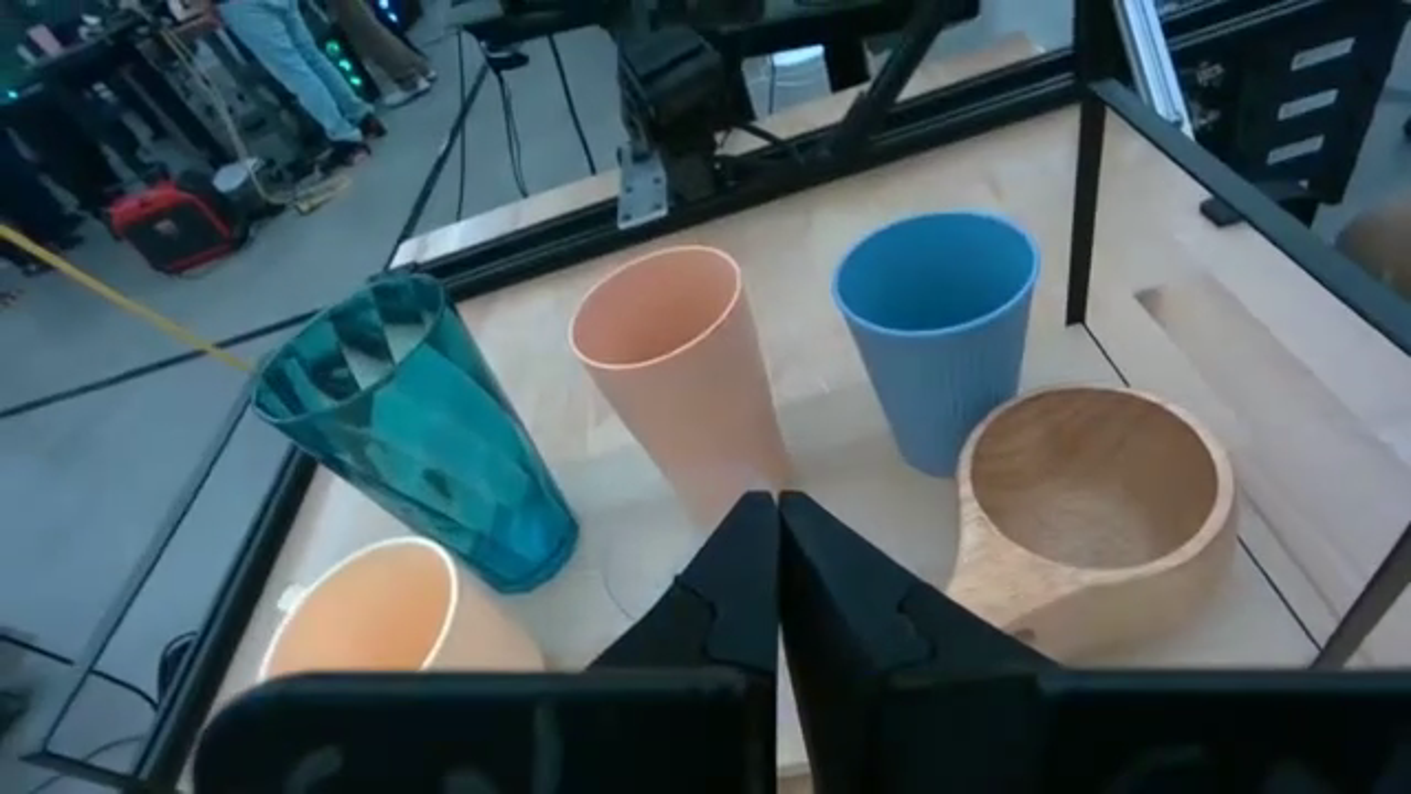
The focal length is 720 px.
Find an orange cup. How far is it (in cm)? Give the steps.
Pixel: (688, 417)
Edge pixels: (624, 421), (757, 347)
Apparent size = sqrt((757 - 624)^2 + (421 - 347)^2) = 152 px
Actual size ≈ 6.4 cm
Distance from the camera = focal length * actual size / apparent size = 720 * 6.4 / 152 = 30.3 cm
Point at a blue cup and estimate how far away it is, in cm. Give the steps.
Pixel: (933, 279)
Edge pixels: (911, 218), (993, 406)
Apparent size = sqrt((993 - 911)^2 + (406 - 218)^2) = 205 px
Actual size ≈ 9.3 cm
Distance from the camera = focal length * actual size / apparent size = 720 * 9.3 / 205 = 32.7 cm
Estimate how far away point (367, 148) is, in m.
4.351
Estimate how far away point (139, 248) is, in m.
3.703
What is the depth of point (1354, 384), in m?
0.366
